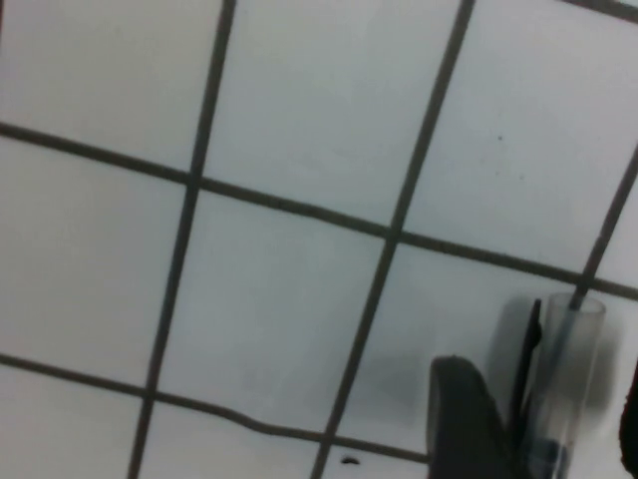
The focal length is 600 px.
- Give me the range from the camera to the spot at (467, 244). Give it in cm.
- 19.5 centimeters
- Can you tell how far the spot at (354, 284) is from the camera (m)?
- 0.201 meters
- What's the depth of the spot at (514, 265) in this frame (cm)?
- 19.6 centimeters
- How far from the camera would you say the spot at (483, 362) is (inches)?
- 8.1 inches
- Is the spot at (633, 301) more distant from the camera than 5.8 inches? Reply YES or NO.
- YES
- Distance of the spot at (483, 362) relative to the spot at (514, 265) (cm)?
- 3.5 centimeters
